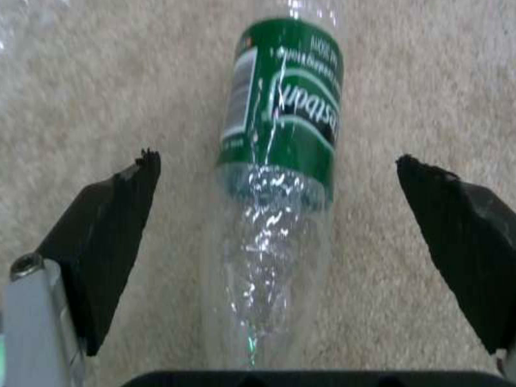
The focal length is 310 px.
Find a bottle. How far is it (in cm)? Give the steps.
Pixel: (267, 249)
Endpoints: (216, 165), (332, 174)
Apparent size = √((332 - 216)² + (174 - 165)²) = 116 px
Actual size ≈ 5.0 cm
Distance = focal length × actual size / apparent size = 310 × 5.0 / 116 = 13.4 cm
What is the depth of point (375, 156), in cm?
19.9
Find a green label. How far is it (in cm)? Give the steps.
Pixel: (284, 109)
Endpoints: (230, 94), (339, 113)
Apparent size = √((339 - 230)² + (113 - 94)²) = 111 px
Actual size ≈ 5.0 cm
Distance = focal length × actual size / apparent size = 310 × 5.0 / 111 = 14.0 cm
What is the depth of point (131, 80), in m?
0.189
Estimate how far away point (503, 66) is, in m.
0.234
